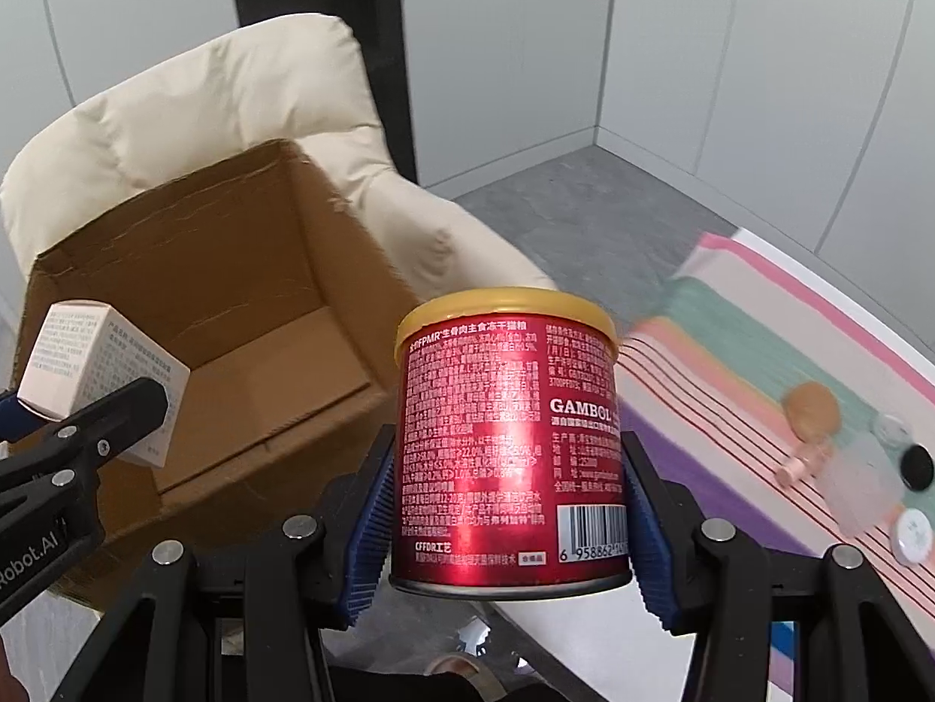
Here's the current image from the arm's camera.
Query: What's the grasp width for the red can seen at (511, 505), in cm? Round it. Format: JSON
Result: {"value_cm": 5}
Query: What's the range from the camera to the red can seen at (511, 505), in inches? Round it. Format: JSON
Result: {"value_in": 3}
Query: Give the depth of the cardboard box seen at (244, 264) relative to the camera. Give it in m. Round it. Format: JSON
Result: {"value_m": 0.42}
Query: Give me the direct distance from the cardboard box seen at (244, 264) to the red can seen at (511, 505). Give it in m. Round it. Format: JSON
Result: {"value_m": 0.44}
